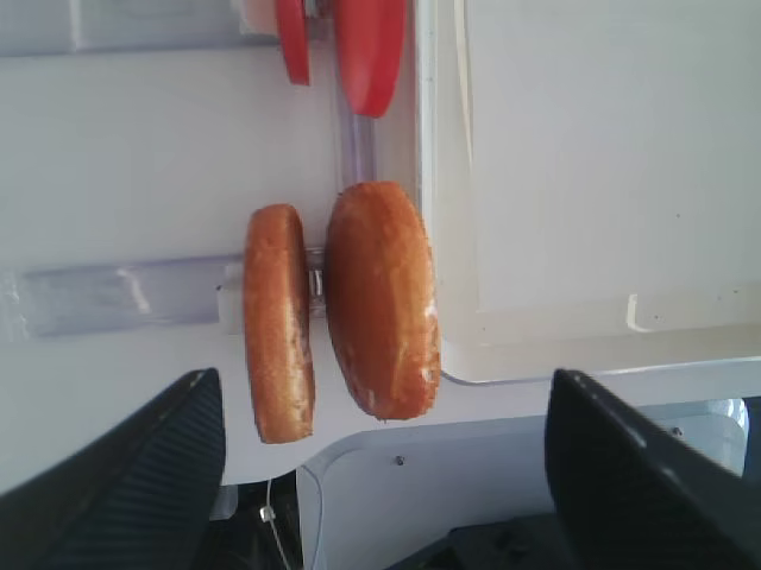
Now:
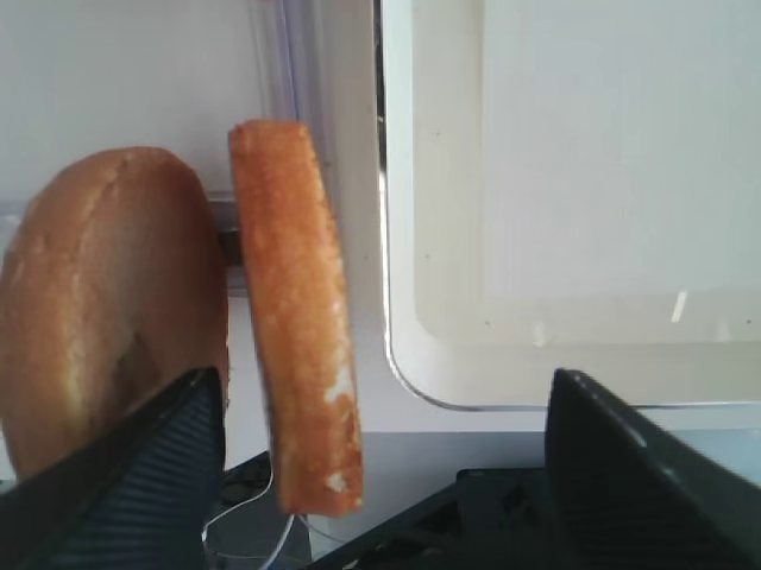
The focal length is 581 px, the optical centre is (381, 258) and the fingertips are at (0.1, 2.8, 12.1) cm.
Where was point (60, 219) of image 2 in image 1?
[272, 230]
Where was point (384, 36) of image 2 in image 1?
[421, 135]
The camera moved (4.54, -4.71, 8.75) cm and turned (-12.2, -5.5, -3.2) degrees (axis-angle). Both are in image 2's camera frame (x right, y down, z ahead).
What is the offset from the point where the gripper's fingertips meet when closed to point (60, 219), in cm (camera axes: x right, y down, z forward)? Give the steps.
In image 1: (272, 230)
Lens distortion: small
Without the rotation = (272, 230) rotated by (12.2, 5.5, 3.2) degrees = (332, 99)
Shift in x = 332 - 60 = 272 px
Pixels from centre = 332 - 381 = -49 px
Depth = (focal length * move right - pixels from centre * move ahead) / shift = (581 * 4.54 - (-49) * 8.75) / 272 = (2637.74 - (-428.75)) / 272 = 3066.49 / 272 = 11.3 cm
Right of the camera = (x - centre x) * depth / focal length = (60 - 381) * 11.3 / 581 = -6.2 cm
Down from the camera = (y - centre y) * depth / focal length = (219 - 258) * 11.3 / 581 = -0.8 cm
Offset = (right, down, depth) - fingertips = (-6.2, -0.8, 11.3) - (0.1, 2.8, 12.1) = (-6.3, -3.6, -0.8) cm
Would the fingertips close on that exact spot? no
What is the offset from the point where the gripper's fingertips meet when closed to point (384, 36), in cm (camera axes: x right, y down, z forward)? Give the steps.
In image 1: (421, 135)
Lens distortion: small
Without the rotation = (421, 135) rotated by (12.2, 5.5, 3.2) degrees = (494, -1)
Shift in x = 494 - 384 = 110 px
Pixels from centre = 494 - 381 = 113 px
Depth = (focal length * move right - pixels from centre * move ahead) / shift = (581 * 4.54 - 113 * 8.75) / 110 = (2637.74 - 988.75) / 110 = 1648.99 / 110 = 15.0 cm
Right of the camera = (x - centre x) * depth / focal length = (384 - 381) * 15.0 / 581 = 0.1 cm
Down from the camera = (y - centre y) * depth / focal length = (36 - 258) * 15.0 / 581 = -5.7 cm
Offset = (right, down, depth) - fingertips = (0.1, -5.7, 15.0) - (0.1, 2.8, 12.1) = (0.0, -8.5, 2.9) cm
Would the fingertips close on that exact spot? no
